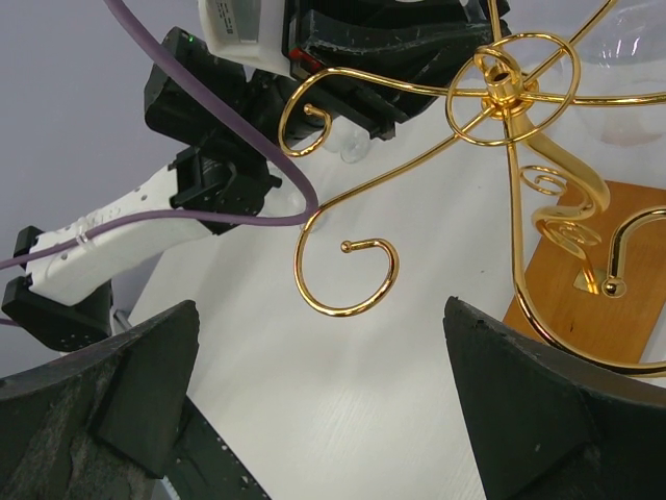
### How much distance separates the camera from point (189, 129) in cm?
30.4 centimetres

### Determine whether point (469, 415) is positioned farther from the camera than point (213, 282). (Y/N)
N

### Please report the distance between the lens and point (414, 197). Use cm.
57.9 centimetres

### What's the depth of point (638, 191) in this frame in cm?
40.0 centimetres

### How far into the scene is point (270, 349), counting from the camera in cm?
64.0 centimetres

### Find the depth of point (663, 219). Use cm.
37.9 centimetres

### If you stretched a string from point (189, 129) straight to point (638, 191), how long would it be in cm?
42.3 centimetres

